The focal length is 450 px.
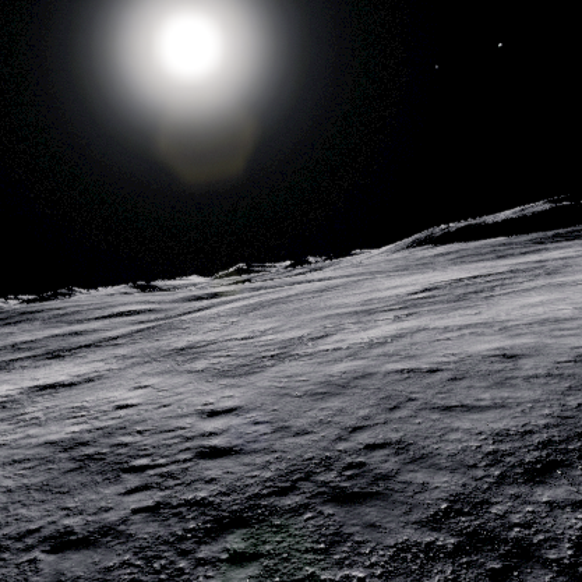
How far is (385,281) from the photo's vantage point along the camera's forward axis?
4879 cm

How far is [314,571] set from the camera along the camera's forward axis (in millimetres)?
6595

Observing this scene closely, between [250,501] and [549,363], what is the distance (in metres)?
9.10

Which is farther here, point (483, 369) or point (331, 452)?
point (483, 369)

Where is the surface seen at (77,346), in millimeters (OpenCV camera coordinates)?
(-22304, 5926, 43814)

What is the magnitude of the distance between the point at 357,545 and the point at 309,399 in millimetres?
6847

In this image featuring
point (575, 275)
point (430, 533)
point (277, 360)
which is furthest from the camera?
point (575, 275)

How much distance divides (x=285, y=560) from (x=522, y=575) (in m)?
3.38

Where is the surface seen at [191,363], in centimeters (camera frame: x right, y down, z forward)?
(-548, 407, 2365)

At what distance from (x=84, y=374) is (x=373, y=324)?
62.9 feet

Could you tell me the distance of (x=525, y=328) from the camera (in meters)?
17.0

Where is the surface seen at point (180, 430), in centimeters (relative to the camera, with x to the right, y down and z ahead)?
(-350, 446, 1337)

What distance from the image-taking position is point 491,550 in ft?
21.4

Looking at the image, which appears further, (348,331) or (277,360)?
(348,331)

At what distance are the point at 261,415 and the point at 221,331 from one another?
21276mm

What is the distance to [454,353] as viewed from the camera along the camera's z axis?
15.5m

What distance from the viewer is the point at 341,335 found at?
22442 mm

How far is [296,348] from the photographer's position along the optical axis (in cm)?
2167

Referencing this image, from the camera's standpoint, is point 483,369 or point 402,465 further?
point 483,369

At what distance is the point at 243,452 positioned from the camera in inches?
432

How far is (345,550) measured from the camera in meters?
6.95

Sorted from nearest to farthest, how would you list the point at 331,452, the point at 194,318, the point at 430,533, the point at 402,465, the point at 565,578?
the point at 565,578 → the point at 430,533 → the point at 402,465 → the point at 331,452 → the point at 194,318

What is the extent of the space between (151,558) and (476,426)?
7.38 metres
